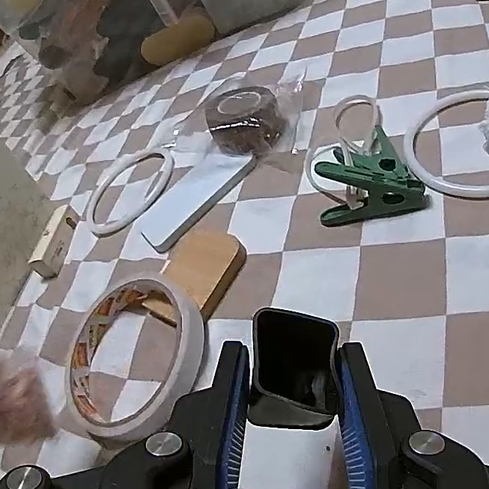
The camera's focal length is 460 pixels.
Input: Moving from the green clip at (386, 180) to the roll at (244, 120), does the horizontal pixel coordinate increase?
Output: no
Input: Is the green clip at (386, 180) most distant from the left or right edge of the photo?
Output: left
